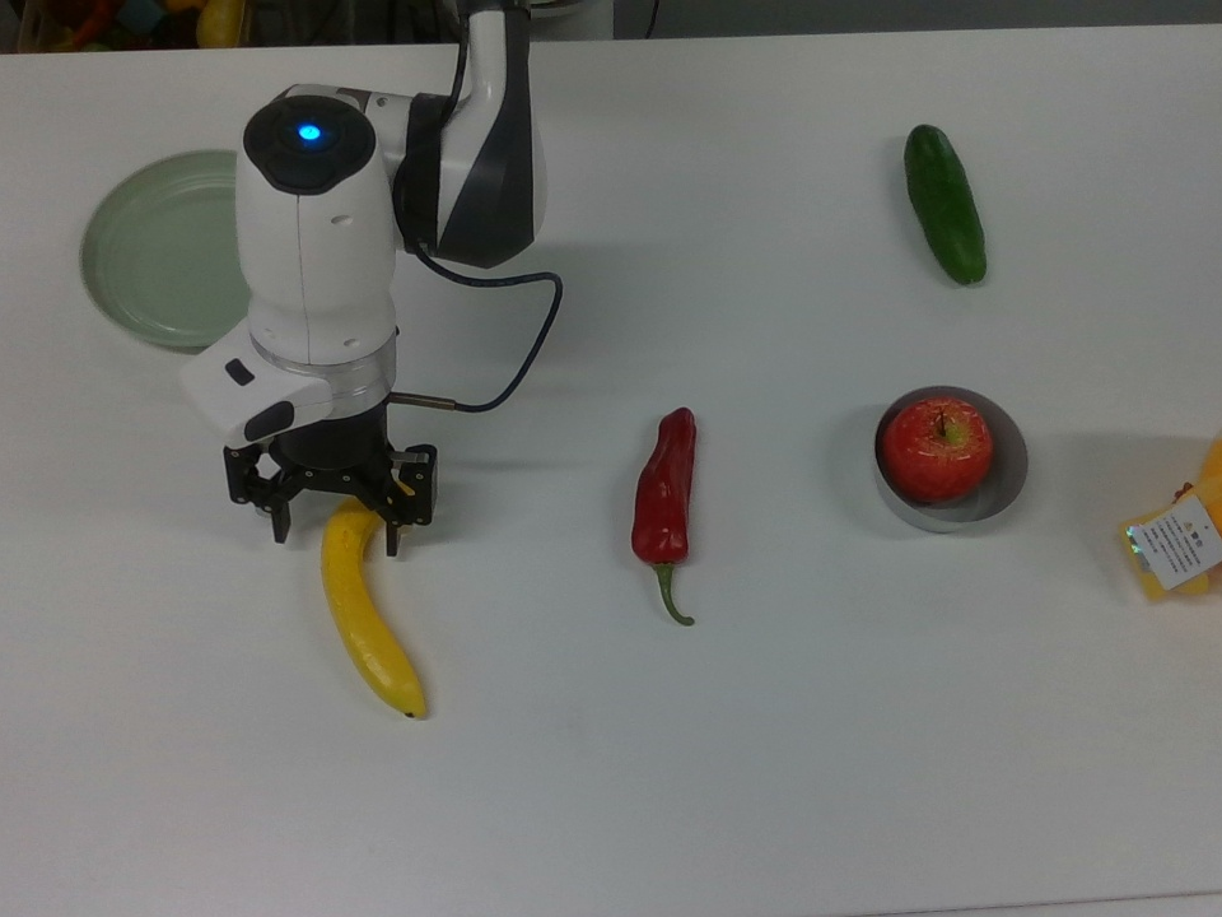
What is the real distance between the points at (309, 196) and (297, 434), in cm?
18.6
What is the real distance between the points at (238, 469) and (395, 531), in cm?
11.9
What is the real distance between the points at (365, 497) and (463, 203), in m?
0.229
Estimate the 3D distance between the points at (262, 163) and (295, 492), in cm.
27.3
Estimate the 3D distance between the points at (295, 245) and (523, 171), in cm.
15.5
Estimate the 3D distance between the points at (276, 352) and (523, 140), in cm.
19.7
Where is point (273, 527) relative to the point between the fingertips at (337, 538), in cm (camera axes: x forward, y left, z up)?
-1.7, 4.4, 0.9
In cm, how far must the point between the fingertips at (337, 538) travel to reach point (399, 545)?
4.9
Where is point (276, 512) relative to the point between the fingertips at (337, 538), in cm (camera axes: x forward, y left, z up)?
-3.6, 3.5, 2.1
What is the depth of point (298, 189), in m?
0.594
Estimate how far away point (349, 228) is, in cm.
61.1
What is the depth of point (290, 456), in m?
0.748
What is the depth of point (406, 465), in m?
0.791
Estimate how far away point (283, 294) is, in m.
0.634
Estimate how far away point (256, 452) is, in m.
0.789
